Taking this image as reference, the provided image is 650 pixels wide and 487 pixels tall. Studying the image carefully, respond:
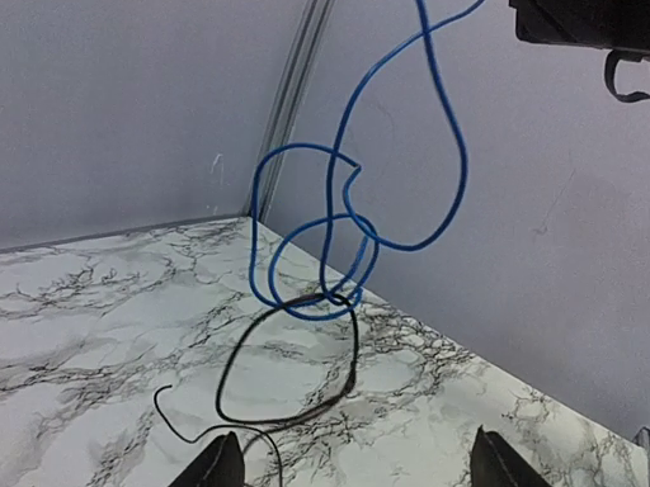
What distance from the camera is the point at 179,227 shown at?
1.965 feet

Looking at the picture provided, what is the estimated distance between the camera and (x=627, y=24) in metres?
0.137

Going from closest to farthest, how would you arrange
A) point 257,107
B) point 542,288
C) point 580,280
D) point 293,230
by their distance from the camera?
point 580,280
point 542,288
point 257,107
point 293,230

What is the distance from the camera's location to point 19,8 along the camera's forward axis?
0.317 meters

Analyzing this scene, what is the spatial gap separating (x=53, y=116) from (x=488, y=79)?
0.544 metres

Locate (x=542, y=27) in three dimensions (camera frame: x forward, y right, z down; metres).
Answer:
(0.162, 0.099, -0.100)

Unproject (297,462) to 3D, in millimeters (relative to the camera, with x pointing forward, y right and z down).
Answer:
(300, -23, 167)

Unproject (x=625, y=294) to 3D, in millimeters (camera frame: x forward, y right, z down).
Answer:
(449, 380, 68)

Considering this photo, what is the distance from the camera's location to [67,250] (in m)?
0.451

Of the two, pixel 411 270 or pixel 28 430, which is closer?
pixel 28 430

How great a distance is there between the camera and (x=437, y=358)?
49.2 centimetres

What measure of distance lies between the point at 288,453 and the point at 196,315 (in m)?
0.185

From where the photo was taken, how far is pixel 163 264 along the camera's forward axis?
499mm

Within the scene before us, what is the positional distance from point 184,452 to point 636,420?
568 millimetres

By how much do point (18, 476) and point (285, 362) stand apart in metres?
0.265

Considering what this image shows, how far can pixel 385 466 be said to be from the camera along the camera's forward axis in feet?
1.041

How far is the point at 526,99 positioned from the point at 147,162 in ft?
1.683

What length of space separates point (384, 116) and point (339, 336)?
1.090ft

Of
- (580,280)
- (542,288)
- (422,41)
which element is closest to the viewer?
(580,280)

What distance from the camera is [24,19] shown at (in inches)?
12.91

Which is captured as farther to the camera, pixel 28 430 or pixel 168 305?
pixel 168 305

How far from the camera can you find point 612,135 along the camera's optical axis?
1.420 ft
